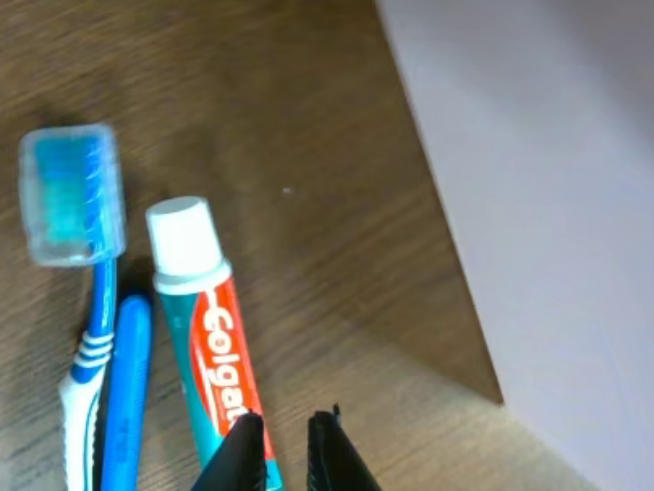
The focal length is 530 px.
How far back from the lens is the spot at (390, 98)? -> 17.2 cm
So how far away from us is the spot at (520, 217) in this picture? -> 14.6 cm
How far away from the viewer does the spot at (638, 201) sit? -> 10.5 cm
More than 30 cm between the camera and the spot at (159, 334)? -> No
